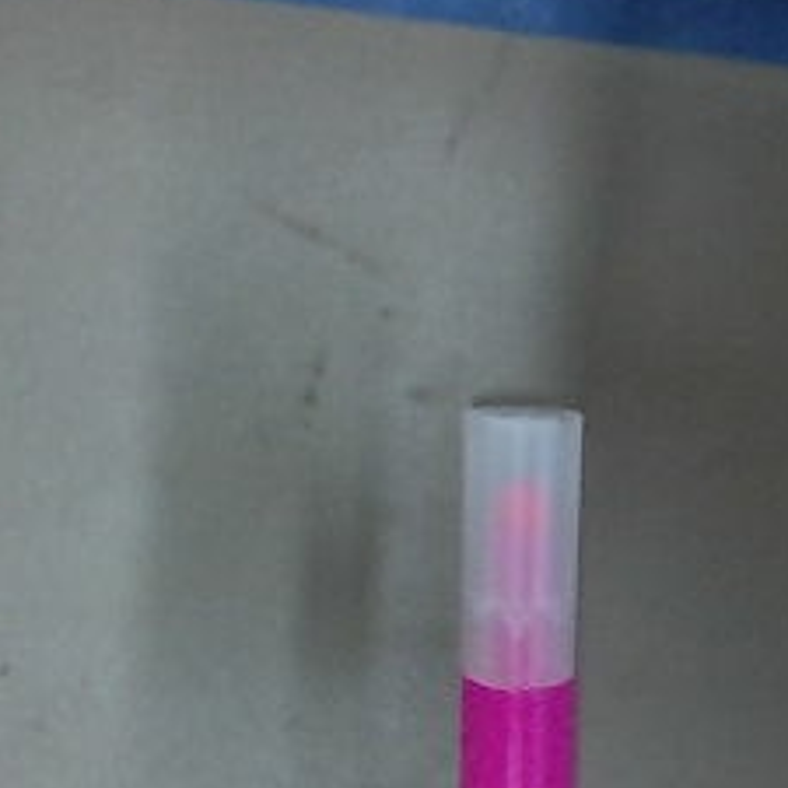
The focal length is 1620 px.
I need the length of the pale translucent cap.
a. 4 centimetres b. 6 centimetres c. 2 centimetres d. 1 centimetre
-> a. 4 centimetres
